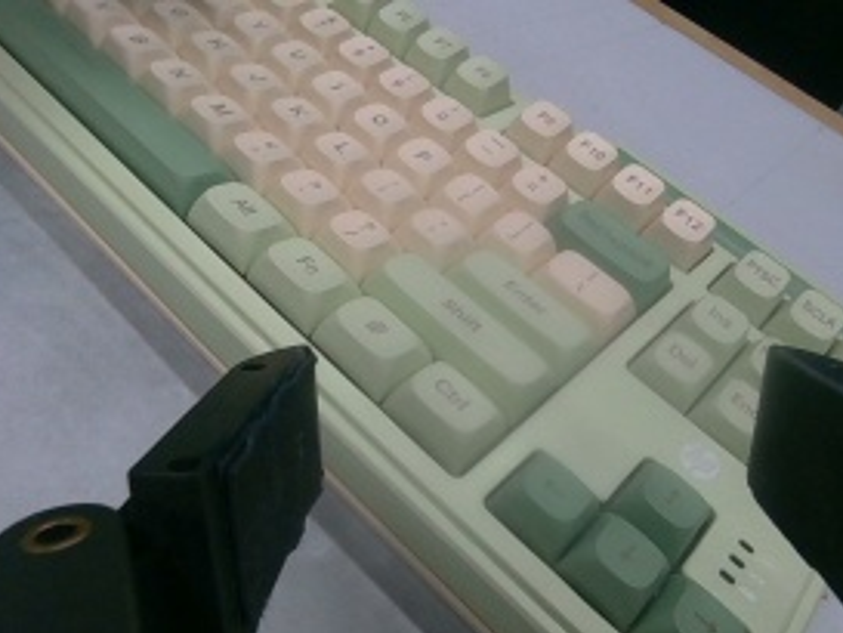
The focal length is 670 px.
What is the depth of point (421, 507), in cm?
13.6
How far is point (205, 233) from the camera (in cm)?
16.3
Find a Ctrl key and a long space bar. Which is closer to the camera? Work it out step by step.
Ctrl key: pixel (443, 409), depth ≈ 14.2 cm
Long space bar: pixel (131, 125), depth ≈ 17.0 cm
Comparison: 14.2 < 17.0
Closer: Ctrl key
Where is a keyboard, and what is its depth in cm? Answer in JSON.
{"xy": [359, 208], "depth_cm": 18.1}
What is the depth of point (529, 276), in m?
0.182
